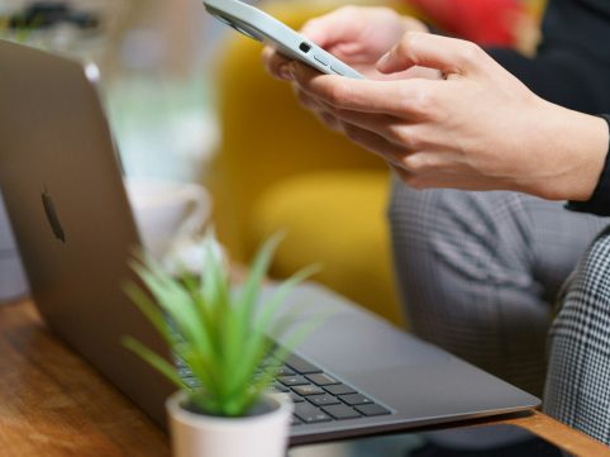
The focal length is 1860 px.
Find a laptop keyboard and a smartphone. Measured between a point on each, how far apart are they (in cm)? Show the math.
Laptop keyboard: at (313, 393), depth ≈ 98.5 cm
Smartphone: at (273, 34), depth ≈ 95.5 cm
Offset in the image plane ≈ 18.9 cm
Depth offset = 98.5 − 95.5 = 3.0 cm
Straight-line distance = √(offset in the image plane² + depth offset²) = √(18.9² + 3.0²) = 19.1 cm
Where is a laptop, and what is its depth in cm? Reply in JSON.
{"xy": [98, 267], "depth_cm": 96.4}
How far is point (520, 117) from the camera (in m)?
0.997
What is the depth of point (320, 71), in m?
0.986
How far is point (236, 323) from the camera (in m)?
0.800
